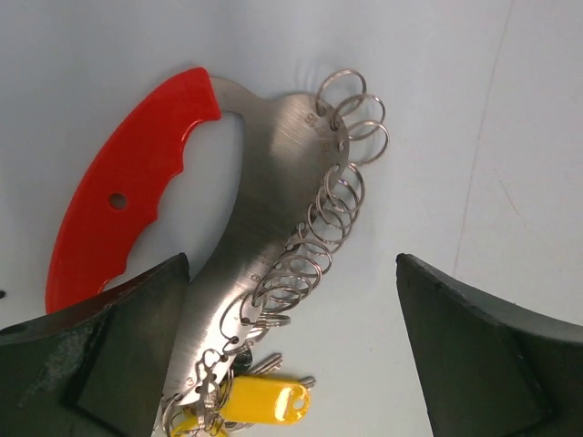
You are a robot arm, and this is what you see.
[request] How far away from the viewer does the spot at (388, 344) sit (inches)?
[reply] 7.9 in
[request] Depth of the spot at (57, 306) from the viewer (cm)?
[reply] 13.8 cm
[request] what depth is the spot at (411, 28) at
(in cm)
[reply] 15.7 cm
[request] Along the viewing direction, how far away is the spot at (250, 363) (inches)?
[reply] 6.9 in
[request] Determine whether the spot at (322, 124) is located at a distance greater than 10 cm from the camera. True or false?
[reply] true
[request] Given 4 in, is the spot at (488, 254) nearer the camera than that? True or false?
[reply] false
